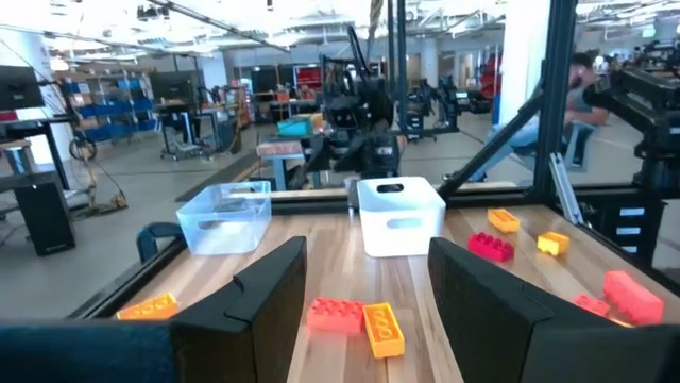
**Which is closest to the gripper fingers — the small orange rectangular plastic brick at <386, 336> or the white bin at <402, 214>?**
The small orange rectangular plastic brick.

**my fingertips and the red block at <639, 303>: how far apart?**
0.428 m.

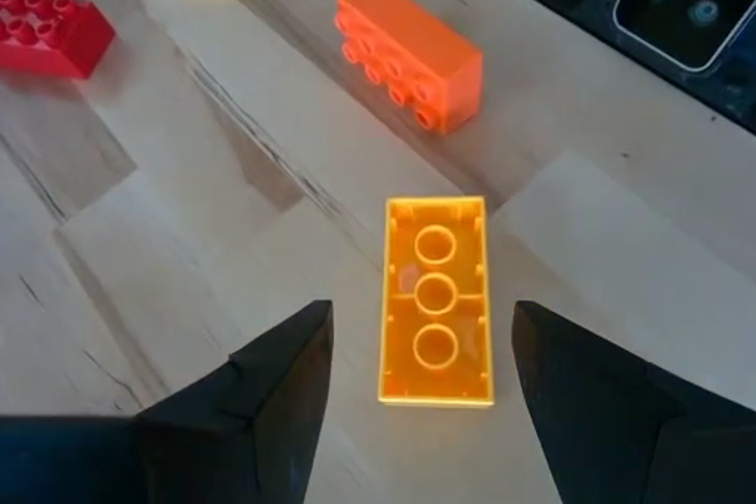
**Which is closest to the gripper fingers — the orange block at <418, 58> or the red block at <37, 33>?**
The orange block.

